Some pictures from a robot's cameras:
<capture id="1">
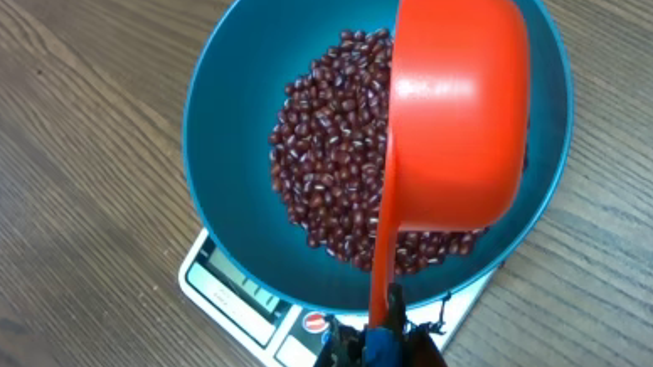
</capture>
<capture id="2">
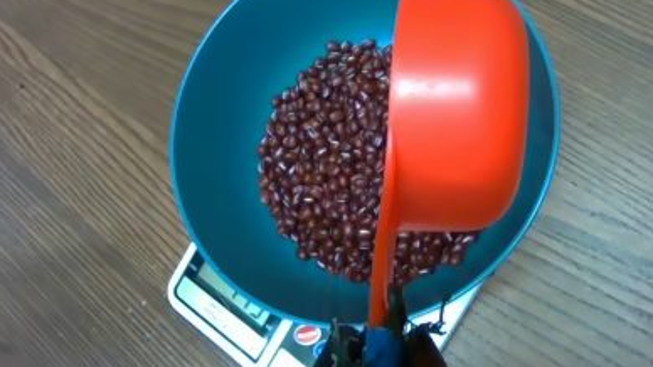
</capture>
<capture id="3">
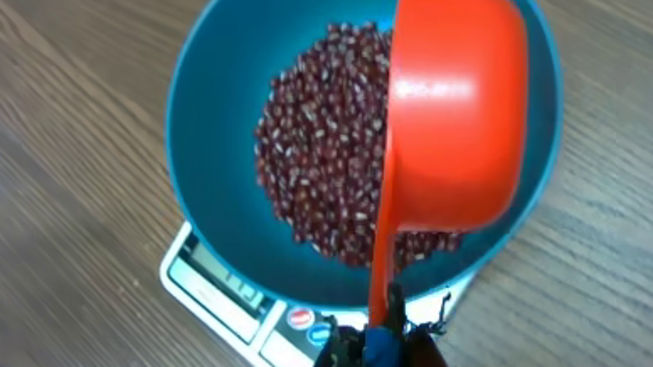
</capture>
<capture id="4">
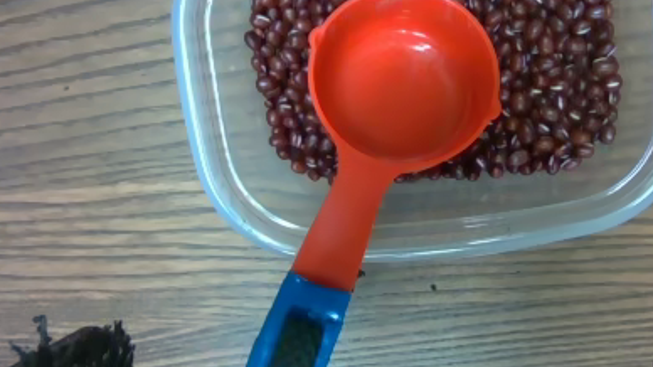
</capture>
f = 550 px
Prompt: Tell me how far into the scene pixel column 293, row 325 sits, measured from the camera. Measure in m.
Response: approximately 0.169 m

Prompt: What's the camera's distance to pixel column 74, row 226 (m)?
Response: approximately 0.271 m

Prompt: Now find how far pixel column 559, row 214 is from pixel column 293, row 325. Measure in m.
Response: approximately 0.090 m

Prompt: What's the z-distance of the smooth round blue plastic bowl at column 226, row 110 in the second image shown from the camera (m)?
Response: approximately 0.278 m

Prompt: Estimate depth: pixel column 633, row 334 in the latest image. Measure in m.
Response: approximately 0.246 m

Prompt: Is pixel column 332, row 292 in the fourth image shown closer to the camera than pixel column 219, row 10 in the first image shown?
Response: yes

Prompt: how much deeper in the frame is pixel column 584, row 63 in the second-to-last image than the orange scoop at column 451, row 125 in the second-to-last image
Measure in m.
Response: approximately 0.202 m

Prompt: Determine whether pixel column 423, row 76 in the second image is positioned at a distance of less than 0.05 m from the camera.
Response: no

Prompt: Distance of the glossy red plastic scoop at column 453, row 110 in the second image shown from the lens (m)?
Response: approximately 0.090 m

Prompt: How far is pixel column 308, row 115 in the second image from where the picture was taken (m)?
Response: approximately 0.290 m

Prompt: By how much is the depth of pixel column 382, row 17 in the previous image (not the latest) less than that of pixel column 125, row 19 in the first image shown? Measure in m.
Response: 0.132 m

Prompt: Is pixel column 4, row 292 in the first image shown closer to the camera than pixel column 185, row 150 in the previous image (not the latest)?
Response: no

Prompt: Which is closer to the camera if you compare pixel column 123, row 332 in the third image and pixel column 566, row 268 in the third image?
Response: pixel column 566, row 268 in the third image

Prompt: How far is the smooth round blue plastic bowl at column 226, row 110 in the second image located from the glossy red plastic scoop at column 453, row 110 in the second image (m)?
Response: approximately 0.202 m

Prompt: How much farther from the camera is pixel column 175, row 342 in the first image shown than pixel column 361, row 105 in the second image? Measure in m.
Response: 0.072 m

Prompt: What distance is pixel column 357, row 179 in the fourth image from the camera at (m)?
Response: approximately 0.174 m

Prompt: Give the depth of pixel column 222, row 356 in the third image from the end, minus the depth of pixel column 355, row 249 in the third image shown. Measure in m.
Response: 0.074 m

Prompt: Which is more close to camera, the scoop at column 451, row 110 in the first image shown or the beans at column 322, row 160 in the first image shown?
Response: the scoop

